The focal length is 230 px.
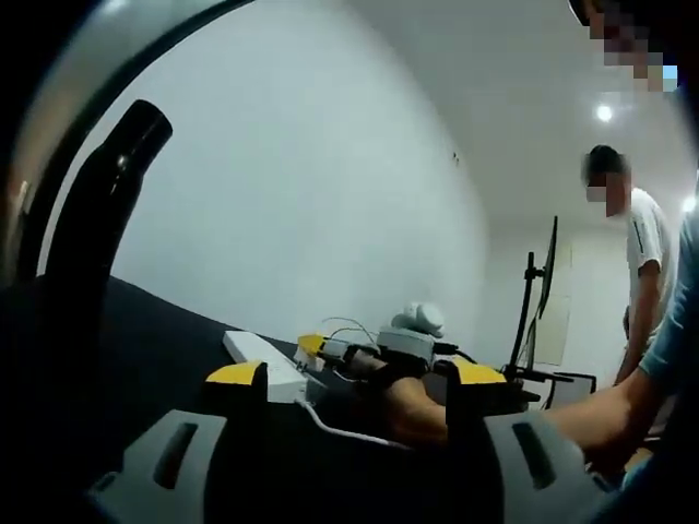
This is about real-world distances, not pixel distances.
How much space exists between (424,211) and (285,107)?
91.4cm

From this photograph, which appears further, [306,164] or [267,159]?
[306,164]

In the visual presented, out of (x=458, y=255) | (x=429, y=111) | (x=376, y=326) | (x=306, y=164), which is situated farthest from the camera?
(x=458, y=255)

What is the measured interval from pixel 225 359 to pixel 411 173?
1168 mm

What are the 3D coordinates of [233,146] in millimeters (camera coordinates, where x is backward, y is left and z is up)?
(-508, 329, 313)

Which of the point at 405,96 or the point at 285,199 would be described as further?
the point at 405,96

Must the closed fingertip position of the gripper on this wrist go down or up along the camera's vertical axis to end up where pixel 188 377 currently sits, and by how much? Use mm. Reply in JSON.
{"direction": "down", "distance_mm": 79}

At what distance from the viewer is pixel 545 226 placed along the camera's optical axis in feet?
6.72

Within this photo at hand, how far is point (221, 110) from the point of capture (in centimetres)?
45.6

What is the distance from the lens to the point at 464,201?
1762mm

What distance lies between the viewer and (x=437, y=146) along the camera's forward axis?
139.1 centimetres

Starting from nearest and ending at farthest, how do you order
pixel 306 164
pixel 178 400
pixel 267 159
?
pixel 178 400 < pixel 267 159 < pixel 306 164

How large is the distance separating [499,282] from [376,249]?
7.047ft

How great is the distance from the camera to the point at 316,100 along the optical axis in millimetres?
685

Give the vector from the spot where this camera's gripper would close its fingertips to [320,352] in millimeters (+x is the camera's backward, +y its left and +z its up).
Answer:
(-156, 41, -66)

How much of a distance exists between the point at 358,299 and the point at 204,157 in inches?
28.70

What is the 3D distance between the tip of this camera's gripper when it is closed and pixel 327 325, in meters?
0.70

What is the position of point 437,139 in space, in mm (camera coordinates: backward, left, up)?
(-1404, -594, 877)

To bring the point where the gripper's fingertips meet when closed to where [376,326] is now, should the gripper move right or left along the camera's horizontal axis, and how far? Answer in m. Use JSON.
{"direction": "right", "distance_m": 0.100}

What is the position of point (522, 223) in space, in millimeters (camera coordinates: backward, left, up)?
(-2272, -2086, 480)

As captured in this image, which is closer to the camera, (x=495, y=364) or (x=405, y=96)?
(x=405, y=96)

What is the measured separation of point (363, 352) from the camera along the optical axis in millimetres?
252

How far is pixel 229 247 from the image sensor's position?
21.30 inches

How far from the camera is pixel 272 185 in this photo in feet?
2.02

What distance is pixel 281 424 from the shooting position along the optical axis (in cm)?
18.6

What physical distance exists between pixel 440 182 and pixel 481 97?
0.84 m

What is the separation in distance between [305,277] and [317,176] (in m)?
0.34
